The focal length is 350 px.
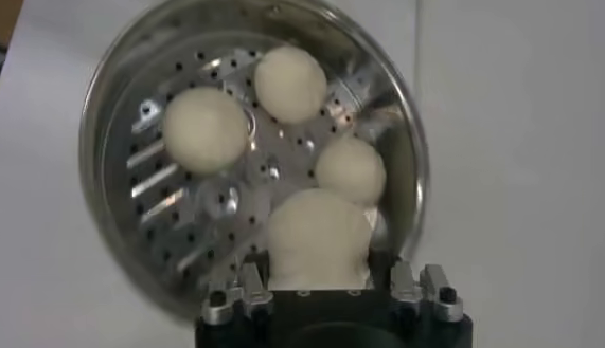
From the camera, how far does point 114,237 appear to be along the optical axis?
0.247 meters

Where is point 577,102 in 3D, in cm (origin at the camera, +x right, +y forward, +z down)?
(43.3, 54.1, -11.3)

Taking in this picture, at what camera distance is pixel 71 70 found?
1.414 feet

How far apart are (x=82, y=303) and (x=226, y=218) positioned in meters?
0.212

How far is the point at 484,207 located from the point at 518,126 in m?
0.142

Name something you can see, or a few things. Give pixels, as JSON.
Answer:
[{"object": "steamer", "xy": [106, 136]}]

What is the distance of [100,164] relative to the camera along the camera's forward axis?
10.38 inches

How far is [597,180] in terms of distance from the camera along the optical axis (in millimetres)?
520

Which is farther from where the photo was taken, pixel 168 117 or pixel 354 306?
pixel 168 117

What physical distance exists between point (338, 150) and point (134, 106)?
195mm

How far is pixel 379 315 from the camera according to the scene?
0.492 ft

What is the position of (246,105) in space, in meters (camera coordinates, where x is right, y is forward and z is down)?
(-0.057, 0.357, -0.070)

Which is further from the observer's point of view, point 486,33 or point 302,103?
point 486,33

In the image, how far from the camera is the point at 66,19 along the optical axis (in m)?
0.440

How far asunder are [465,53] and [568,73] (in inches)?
6.24

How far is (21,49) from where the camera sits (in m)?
0.416

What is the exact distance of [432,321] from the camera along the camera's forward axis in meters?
0.148

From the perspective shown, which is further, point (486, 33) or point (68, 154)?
point (486, 33)
